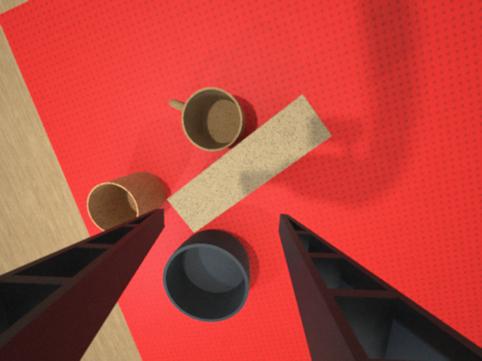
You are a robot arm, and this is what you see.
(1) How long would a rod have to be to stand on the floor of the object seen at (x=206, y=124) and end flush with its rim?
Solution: approximately 2.6 inches
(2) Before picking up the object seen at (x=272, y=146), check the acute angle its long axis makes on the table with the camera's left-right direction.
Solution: approximately 38 deg
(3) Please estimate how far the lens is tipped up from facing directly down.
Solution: approximately 14 deg
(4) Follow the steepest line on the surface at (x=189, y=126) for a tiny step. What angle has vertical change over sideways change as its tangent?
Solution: approximately 89 deg
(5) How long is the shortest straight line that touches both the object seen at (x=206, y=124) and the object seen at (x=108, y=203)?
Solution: approximately 4.0 inches
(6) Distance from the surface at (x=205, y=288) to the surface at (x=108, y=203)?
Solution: approximately 8.3 inches
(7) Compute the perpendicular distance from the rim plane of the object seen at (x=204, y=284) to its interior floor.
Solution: approximately 2.1 inches
